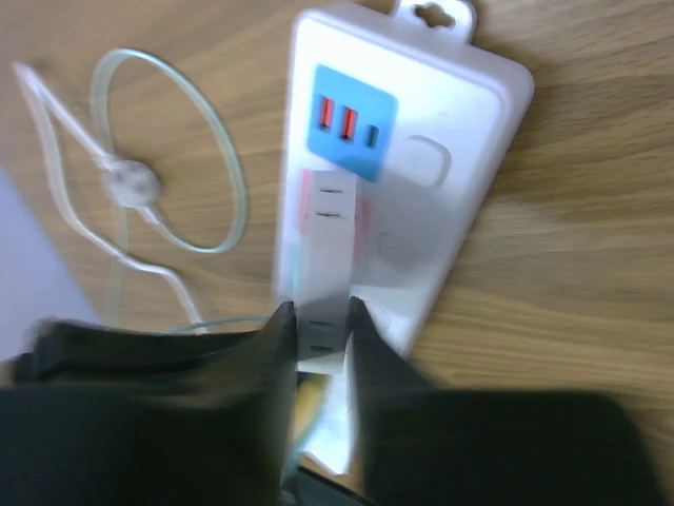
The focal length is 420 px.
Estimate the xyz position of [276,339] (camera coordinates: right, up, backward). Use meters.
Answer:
(-0.016, -0.021, -0.104)

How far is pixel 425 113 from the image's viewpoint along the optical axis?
12.6 cm

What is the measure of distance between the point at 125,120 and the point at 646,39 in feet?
0.958

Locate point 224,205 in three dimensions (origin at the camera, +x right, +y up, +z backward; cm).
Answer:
(-7.4, 3.3, -27.0)

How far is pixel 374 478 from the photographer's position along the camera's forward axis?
0.065 meters

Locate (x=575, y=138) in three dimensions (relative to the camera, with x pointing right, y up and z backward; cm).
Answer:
(7.8, 3.9, -13.5)

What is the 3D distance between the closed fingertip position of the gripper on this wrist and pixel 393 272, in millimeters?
37

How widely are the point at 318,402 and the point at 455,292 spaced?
10.9 cm

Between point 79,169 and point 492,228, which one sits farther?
point 79,169

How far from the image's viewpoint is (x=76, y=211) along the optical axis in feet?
1.422

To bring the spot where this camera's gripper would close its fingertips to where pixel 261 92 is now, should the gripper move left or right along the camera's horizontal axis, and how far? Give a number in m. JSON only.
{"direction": "left", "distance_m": 0.033}

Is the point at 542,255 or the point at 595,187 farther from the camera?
the point at 542,255

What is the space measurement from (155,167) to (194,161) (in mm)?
50

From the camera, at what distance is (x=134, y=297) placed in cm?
46.6

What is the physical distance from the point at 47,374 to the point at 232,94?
0.498 feet

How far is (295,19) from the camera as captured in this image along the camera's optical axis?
17.2cm

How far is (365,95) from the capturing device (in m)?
0.134

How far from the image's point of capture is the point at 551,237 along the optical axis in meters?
0.157

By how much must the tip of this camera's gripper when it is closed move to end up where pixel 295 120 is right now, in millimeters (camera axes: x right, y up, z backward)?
(-11, 70, -8)

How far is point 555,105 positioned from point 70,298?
0.698 meters

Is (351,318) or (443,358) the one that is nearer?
(351,318)

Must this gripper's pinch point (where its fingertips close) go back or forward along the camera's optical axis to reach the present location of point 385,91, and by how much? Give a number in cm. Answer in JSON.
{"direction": "back", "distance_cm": 2.0}

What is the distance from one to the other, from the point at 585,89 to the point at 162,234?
1.020 ft

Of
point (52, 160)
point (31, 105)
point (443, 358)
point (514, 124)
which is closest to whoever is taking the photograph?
point (514, 124)

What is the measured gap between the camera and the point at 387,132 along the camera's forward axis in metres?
0.137

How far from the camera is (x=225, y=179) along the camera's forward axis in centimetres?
25.5

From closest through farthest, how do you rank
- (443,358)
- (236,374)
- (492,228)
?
(236,374) < (492,228) < (443,358)
